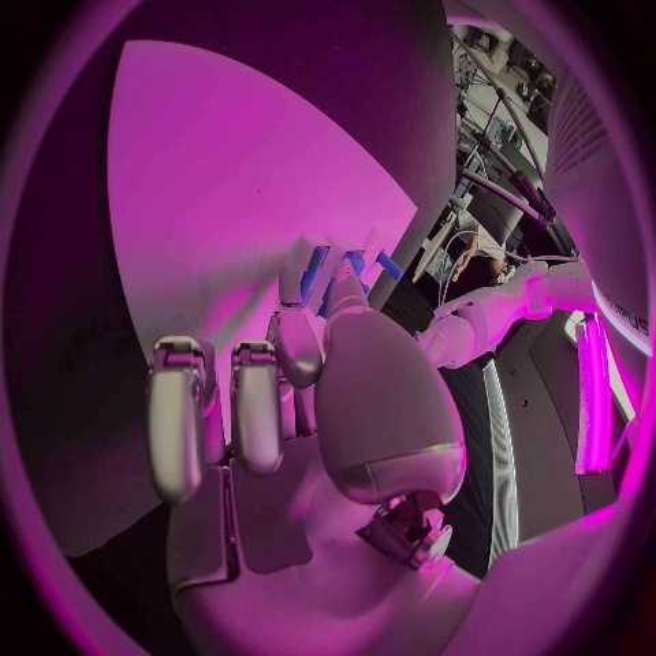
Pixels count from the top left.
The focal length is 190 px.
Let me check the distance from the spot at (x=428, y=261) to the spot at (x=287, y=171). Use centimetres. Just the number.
178.2
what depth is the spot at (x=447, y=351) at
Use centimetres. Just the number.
31.2
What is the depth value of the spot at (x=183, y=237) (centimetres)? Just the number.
6.4
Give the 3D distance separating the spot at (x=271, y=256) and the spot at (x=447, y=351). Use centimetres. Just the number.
35.1
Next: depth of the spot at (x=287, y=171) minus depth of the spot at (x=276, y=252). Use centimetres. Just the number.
-3.2
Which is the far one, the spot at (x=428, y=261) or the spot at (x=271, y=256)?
spot at (x=428, y=261)
